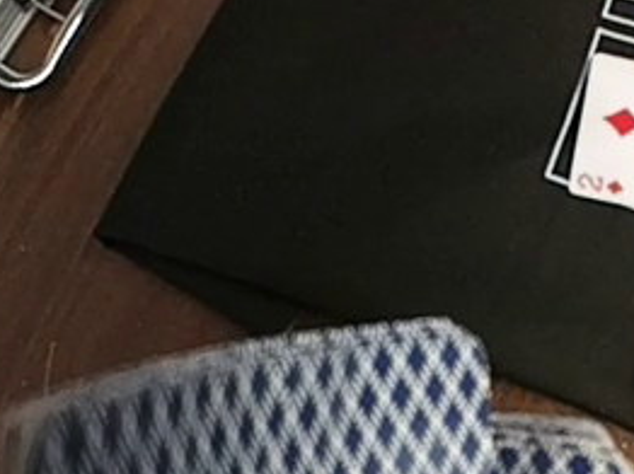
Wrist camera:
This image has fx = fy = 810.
Q1. Estimate the distance from the camera to the spot at pixel [141, 76]. Measure in mm. Tell me briefly.
A1. Close to 352 mm.

Q2. Distance of the spot at pixel [402, 185] relative to the spot at pixel [141, 76] (mm)? Tell me briefly.
A2. About 135 mm.

Q3. the spot at pixel [18, 8] further from lens than the spot at pixel [475, 424]
Reply YES or NO.
A3. YES.

Q4. Compute the depth of the spot at pixel [25, 320] in camera coordinates. Measure in mm. Tell me briefly.
A4. The spot at pixel [25, 320] sits about 328 mm away.

